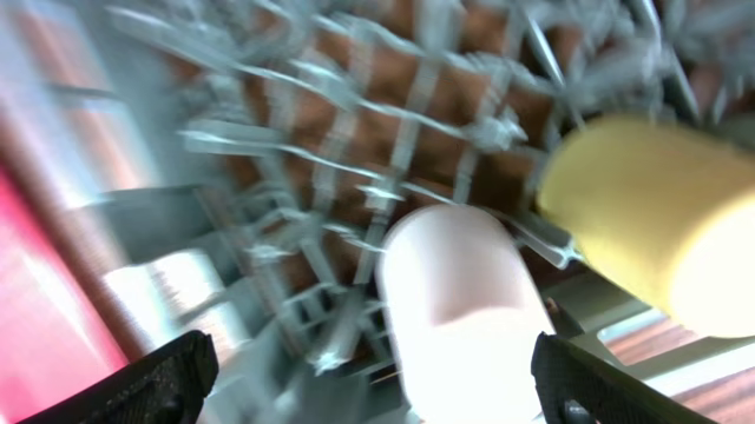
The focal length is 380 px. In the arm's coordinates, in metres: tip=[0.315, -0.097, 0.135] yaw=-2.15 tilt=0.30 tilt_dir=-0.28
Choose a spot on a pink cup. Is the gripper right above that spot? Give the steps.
Pink cup: pixel (460, 307)
Going straight down, the gripper lands at: (395, 235)
Offset right in the picture: about 0.027 m
Offset up in the picture: about -0.005 m
Picture right, in the arm's axes = (cos(yaw), sin(yaw)) = (cos(-2.15), sin(-2.15)) = (-0.547, -0.837)
Picture up, in the arm's axes = (-sin(yaw), cos(yaw)) = (0.837, -0.547)
Move = offset right * picture right + offset up * picture up = 0.027 * (-0.547, -0.837) + (-0.005) * (0.837, -0.547) = (-0.019, -0.020) m
Target = tip + move = (0.315, -0.097) + (-0.019, -0.020) = (0.296, -0.117) m
Length of the move = sqrt((-0.019)^2 + (-0.020)^2) = 0.028 m
Lined up (within 0.02 m)? 0.028 >= 0.02, so no
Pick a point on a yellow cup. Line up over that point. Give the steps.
Yellow cup: pixel (661, 212)
Going straight down, the gripper lands at: (395, 235)
Offset right in the picture: about 0.093 m
Offset up in the picture: about 0.030 m
Picture right, in the arm's axes = (cos(yaw), sin(yaw)) = (cos(-2.15), sin(-2.15)) = (-0.547, -0.837)
Picture up, in the arm's axes = (-sin(yaw), cos(yaw)) = (0.837, -0.547)
Move = offset right * picture right + offset up * picture up = 0.093 * (-0.547, -0.837) + 0.030 * (0.837, -0.547) = (-0.026, -0.094) m
Target = tip + move = (0.315, -0.097) + (-0.026, -0.094) = (0.289, -0.191) m
Length of the move = sqrt((-0.026)^2 + (-0.094)^2) = 0.098 m
Lined up to begin with (within 0.02 m)? 0.098 >= 0.02, so no
